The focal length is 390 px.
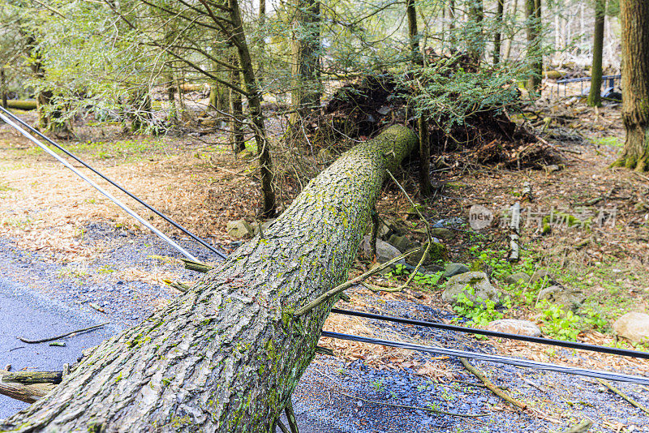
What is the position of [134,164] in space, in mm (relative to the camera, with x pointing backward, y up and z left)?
(-8781, 1193, 4338)

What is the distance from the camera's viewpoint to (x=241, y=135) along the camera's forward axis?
5.50 m

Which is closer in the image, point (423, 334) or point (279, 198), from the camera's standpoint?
point (423, 334)

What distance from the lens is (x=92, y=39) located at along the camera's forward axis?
5000mm

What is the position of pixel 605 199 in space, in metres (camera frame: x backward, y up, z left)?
(-6.69, 0.30, -4.88)

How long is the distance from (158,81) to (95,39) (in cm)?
126

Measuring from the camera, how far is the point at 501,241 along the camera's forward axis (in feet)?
20.0

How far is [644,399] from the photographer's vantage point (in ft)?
9.93

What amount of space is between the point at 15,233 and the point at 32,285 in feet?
4.84

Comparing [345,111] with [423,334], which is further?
[345,111]

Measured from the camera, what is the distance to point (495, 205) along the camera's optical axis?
695 cm

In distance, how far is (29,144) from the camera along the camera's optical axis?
34.8ft

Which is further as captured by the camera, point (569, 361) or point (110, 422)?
point (569, 361)

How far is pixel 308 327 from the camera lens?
2.02 meters

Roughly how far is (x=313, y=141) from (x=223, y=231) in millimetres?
2066

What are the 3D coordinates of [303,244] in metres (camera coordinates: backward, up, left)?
(-2.49, -0.18, 0.14)

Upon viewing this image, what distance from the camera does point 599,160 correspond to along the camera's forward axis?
845 cm

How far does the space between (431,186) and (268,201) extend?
3.28m

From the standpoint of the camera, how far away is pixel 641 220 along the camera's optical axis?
6.14 metres

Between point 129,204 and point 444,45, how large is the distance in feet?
18.1

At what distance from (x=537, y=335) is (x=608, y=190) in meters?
4.58

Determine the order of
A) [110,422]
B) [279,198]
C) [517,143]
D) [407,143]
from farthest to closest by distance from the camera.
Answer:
[517,143] > [407,143] > [279,198] > [110,422]

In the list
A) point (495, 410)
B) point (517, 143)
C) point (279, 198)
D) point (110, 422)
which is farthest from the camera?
point (517, 143)
